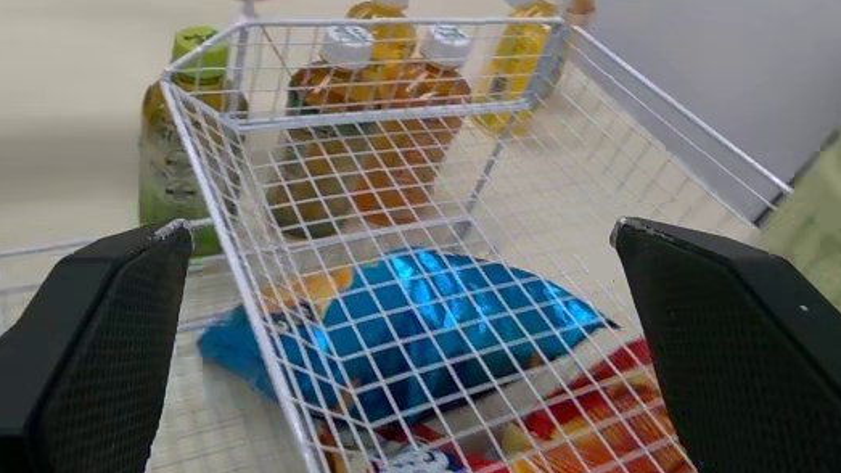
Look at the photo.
Query: need width of the white cap seen at <348, 44>
Result: 2.8 centimetres.
Query: Could you estimate how far the white cap seen at <348, 44> is from the camera?
Result: 35.4 centimetres.
